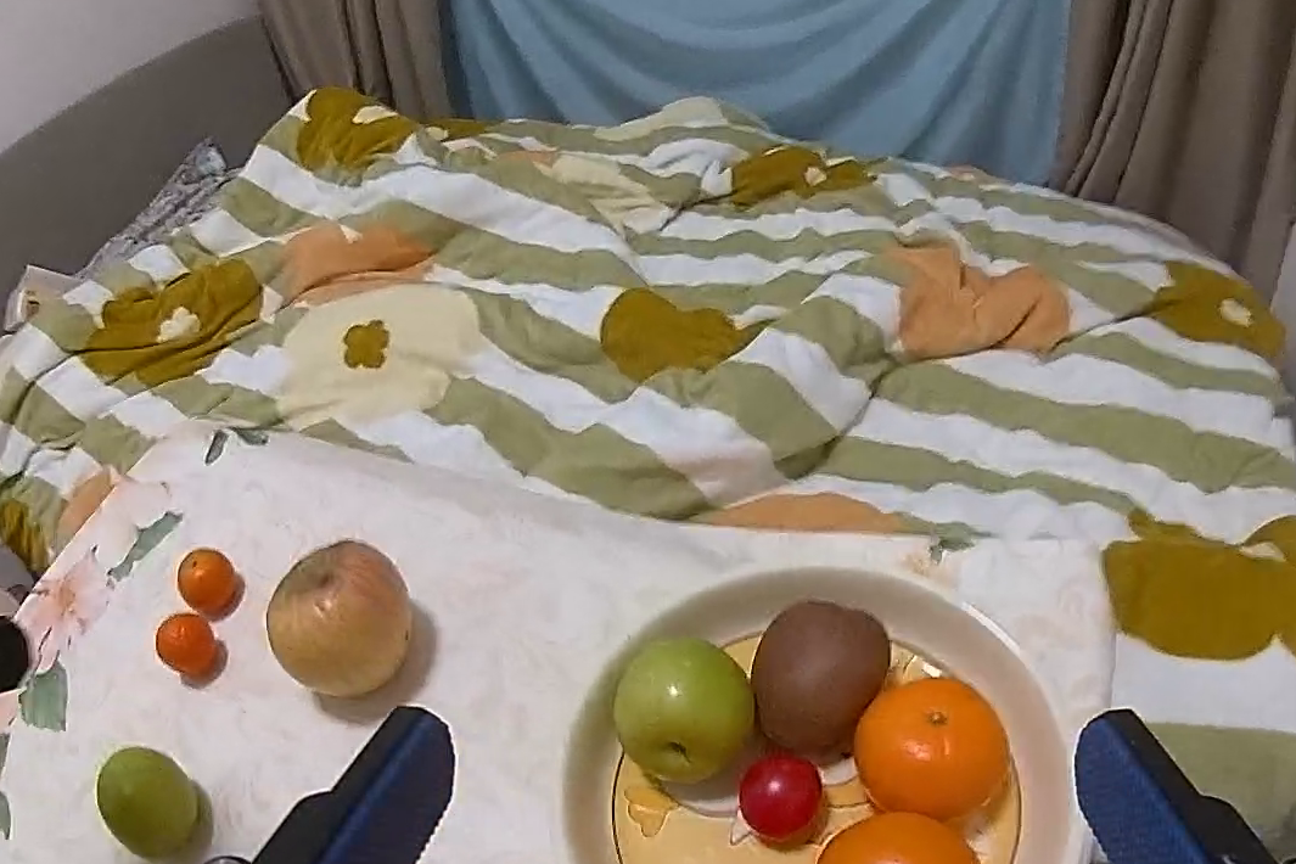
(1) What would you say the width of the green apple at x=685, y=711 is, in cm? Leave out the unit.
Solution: 5.3
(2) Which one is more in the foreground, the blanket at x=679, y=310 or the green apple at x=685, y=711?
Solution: green apple
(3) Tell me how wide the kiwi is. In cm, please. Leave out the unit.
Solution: 4.9
